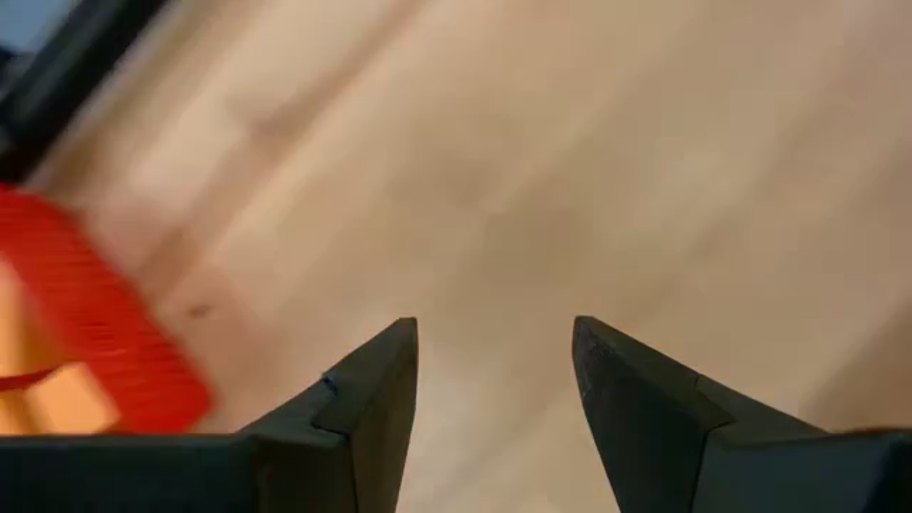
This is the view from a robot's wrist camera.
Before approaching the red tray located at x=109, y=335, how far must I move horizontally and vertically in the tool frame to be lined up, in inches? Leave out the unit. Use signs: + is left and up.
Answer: (6.2, -1.5)
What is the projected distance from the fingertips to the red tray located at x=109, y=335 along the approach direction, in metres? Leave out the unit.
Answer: 0.071
